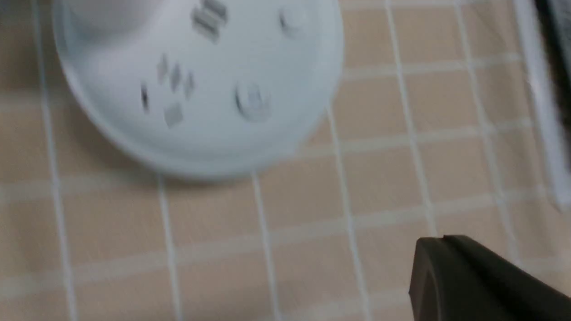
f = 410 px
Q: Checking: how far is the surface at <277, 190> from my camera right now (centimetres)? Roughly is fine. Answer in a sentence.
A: I'd say 22 cm.
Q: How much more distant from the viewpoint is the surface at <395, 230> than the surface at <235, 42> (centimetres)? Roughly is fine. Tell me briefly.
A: Just about 4 cm.
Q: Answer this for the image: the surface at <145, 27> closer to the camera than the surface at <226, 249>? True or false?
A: True
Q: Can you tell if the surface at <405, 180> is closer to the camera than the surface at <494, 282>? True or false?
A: False
